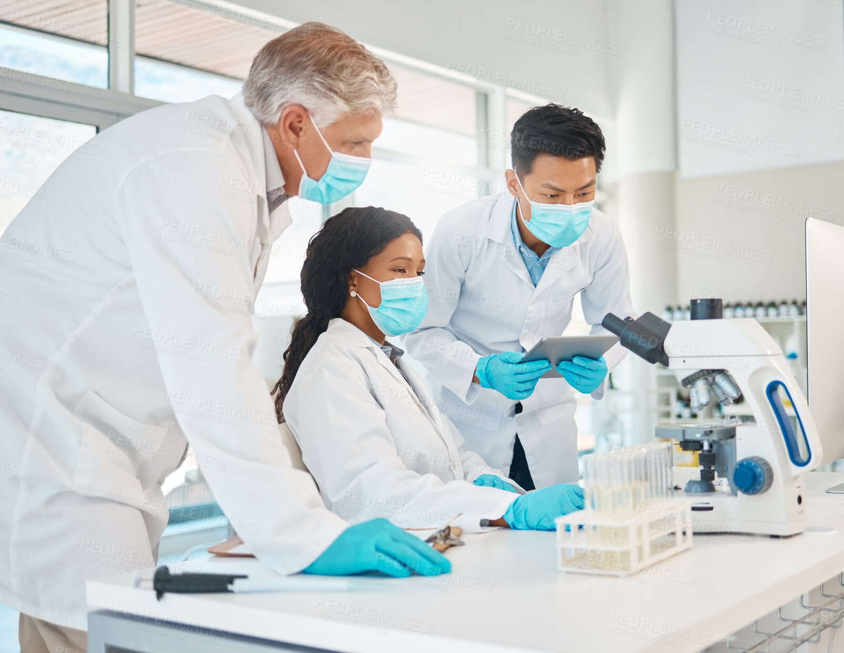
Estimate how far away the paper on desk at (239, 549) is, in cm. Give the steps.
Edges: (208, 549), (460, 538)
Physical size ≈ 36.6 cm
Apparent size = √((460 − 208)² + (549 − 538)²) = 252 px
Focal length ≈ 800 px
Distance from the camera = focal length × physical size ÷ apparent size = 800 × 36.6 ÷ 252 = 116.2 cm
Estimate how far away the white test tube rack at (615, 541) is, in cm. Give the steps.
Edges: (557, 549), (692, 531)
Physical size ≈ 17.9 cm
Apparent size = √((692 − 557)² + (549 − 531)²) = 136 px
Distance from the camera = focal length × physical size ÷ apparent size = 800 × 17.9 ÷ 136 = 105.3 cm
